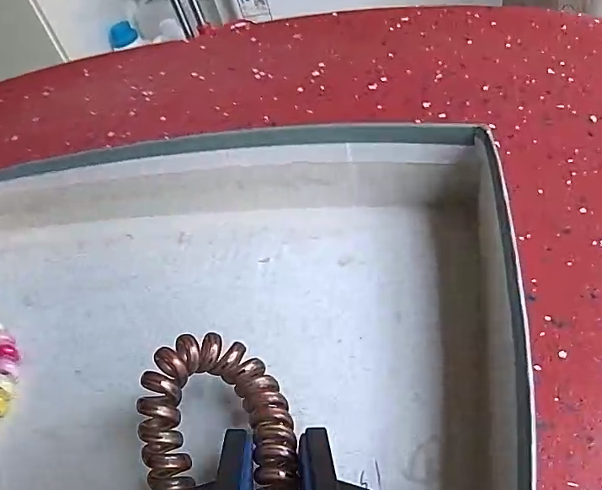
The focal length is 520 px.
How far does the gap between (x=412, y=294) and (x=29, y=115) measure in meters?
0.265

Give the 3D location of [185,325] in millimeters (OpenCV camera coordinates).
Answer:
(-37, 25, 163)

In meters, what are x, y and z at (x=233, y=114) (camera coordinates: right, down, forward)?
(-0.030, -0.061, 0.235)

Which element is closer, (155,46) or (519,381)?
(519,381)

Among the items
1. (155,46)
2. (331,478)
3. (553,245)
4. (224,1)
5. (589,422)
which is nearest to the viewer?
(331,478)

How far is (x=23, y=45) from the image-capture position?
884 millimetres

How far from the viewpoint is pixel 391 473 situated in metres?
0.122

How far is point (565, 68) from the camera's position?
0.712 ft

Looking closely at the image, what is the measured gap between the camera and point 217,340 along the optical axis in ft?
0.449

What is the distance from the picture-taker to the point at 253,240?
0.179 metres

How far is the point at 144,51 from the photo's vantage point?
30.2cm

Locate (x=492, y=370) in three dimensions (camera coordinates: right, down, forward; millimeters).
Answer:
(50, 31, 125)

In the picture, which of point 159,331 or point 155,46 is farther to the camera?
point 155,46

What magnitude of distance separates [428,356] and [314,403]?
1.37 inches

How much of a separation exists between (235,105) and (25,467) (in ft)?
0.587

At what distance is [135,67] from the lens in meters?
0.291

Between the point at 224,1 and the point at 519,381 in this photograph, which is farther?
the point at 224,1

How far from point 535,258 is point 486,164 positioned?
0.037 metres

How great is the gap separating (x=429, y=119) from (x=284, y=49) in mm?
98

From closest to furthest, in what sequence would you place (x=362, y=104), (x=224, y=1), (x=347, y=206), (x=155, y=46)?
1. (x=347, y=206)
2. (x=362, y=104)
3. (x=155, y=46)
4. (x=224, y=1)

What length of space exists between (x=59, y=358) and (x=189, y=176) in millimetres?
79

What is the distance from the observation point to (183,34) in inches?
41.53

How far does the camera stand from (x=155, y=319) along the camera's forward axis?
16.6 centimetres
